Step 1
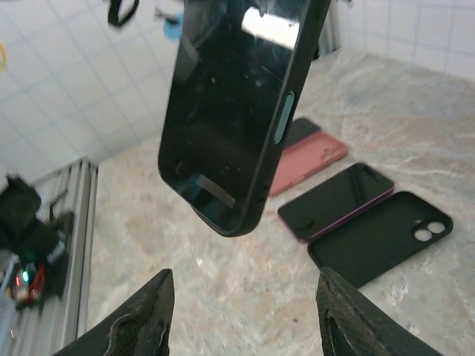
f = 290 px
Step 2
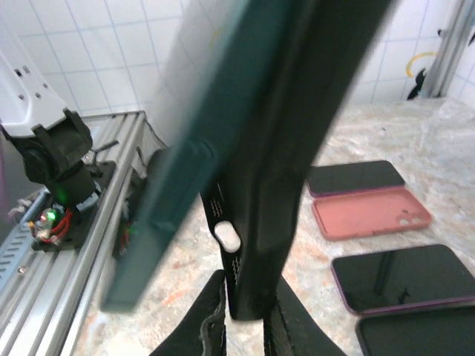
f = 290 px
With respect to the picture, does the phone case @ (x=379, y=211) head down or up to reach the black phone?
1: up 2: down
2
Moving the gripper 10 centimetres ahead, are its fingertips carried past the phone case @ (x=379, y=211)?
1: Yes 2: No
2
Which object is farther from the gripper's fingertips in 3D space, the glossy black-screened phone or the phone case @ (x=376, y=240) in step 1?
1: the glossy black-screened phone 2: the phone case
2
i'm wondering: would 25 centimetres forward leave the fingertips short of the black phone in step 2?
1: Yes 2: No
2
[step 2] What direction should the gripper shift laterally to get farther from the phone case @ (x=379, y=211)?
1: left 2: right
1
